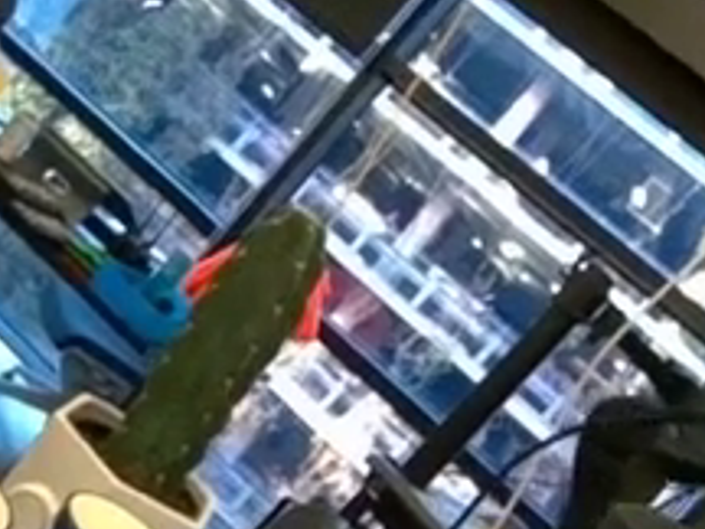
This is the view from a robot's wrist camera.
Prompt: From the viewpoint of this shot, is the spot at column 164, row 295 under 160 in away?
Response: yes

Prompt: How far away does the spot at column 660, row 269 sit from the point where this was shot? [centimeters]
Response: 320.3 cm

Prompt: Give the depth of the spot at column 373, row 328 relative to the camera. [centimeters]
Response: 339.4 cm

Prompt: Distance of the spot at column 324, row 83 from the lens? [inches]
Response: 136.6 in

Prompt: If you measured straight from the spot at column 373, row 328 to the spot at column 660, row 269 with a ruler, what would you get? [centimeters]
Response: 90.8 cm

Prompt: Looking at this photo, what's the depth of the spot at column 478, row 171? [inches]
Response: 133.0 in

